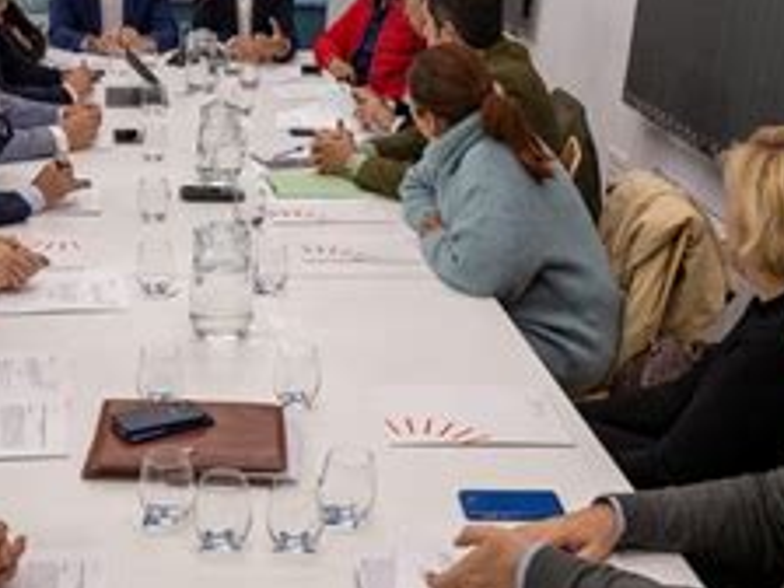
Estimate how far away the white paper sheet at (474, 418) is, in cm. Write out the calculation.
Edge pixels: (379, 415), (562, 416)
Actual size ≈ 28.8 cm
Size in pixels = sqrt((562 - 379)^2 + (416 - 415)^2) = 183 px
Focal length ≈ 1250 px
Depth = focal length * actual size / size in pixels = 1250 * 28.8 / 183 = 196.7 cm
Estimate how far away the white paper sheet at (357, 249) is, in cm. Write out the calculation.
Edge pixels: (293, 251), (417, 245)
Actual size ≈ 27.6 cm
Size in pixels = sqrt((417 - 293)^2 + (251 - 245)^2) = 124 px
Depth = focal length * actual size / size in pixels = 1250 * 27.6 / 124 = 278.2 cm
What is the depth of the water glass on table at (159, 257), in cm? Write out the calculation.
Edge pixels: (150, 226), (159, 298)
Actual size ≈ 14.7 cm
Size in pixels = sqrt((159 - 150)^2 + (298 - 226)^2) = 73 px
Depth = focal length * actual size / size in pixels = 1250 * 14.7 / 73 = 251.7 cm
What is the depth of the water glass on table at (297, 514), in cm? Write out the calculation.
Edge pixels: (294, 482), (294, 554)
Actual size ≈ 9.5 cm
Size in pixels = 554 - 482 = 72 px
Depth = focal length * actual size / size in pixels = 1250 * 9.5 / 72 = 164.9 cm
